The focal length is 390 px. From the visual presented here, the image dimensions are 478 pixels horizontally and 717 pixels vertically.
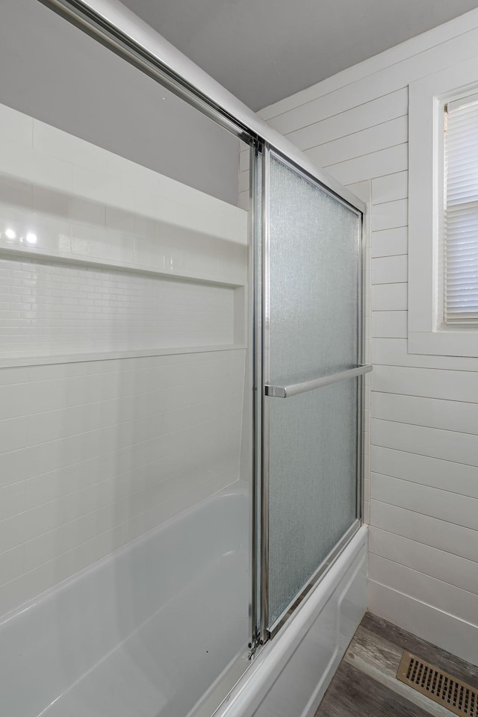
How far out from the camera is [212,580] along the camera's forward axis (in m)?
1.82

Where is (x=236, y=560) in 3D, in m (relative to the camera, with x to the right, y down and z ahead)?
(-0.01, 1.02, 1.96)

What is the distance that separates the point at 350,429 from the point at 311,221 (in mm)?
862

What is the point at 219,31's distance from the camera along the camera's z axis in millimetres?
1532

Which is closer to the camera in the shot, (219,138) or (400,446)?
(400,446)

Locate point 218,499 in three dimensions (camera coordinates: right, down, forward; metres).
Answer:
(-0.11, 0.75, 2.07)

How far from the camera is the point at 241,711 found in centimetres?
92

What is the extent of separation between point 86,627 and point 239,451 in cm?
114

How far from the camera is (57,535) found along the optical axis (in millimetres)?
1381

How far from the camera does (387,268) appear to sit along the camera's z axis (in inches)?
64.4

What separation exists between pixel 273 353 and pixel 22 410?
0.84 meters

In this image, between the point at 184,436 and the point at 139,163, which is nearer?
the point at 139,163

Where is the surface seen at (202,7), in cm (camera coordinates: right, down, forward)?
(-13, -128, 141)

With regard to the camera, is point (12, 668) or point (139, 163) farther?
point (139, 163)

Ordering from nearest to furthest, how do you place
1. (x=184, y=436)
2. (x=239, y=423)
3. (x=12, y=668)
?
(x=12, y=668) → (x=184, y=436) → (x=239, y=423)

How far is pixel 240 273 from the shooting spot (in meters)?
2.21

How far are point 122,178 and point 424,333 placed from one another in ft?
4.35

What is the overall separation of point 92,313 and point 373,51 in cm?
158

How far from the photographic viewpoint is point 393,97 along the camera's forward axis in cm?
160

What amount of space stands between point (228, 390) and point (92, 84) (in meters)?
1.49

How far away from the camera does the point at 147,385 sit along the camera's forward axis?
1694 millimetres

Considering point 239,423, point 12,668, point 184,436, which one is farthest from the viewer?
point 239,423

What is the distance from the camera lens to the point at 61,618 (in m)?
1.33
